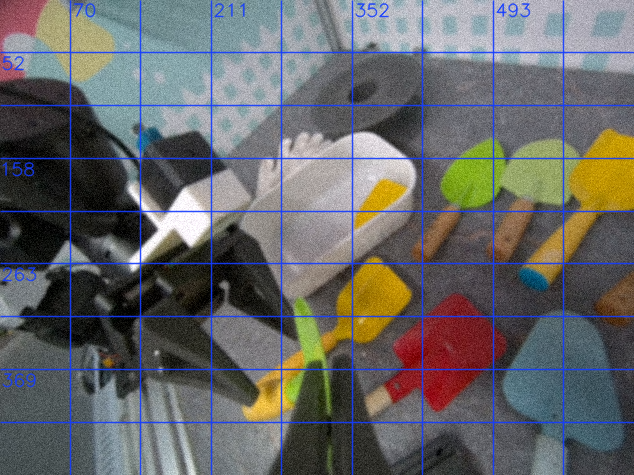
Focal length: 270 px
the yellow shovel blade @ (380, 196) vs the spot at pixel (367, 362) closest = spot at pixel (367, 362)
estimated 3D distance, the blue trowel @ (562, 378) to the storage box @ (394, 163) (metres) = 0.278
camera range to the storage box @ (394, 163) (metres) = 0.373
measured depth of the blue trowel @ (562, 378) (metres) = 0.217
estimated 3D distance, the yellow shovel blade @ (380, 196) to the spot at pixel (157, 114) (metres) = 0.548
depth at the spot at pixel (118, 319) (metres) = 0.162
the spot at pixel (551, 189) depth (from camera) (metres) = 0.300
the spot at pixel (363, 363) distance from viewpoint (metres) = 0.297
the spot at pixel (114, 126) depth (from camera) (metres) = 0.579
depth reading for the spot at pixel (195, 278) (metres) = 0.183
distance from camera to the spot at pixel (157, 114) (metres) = 0.613
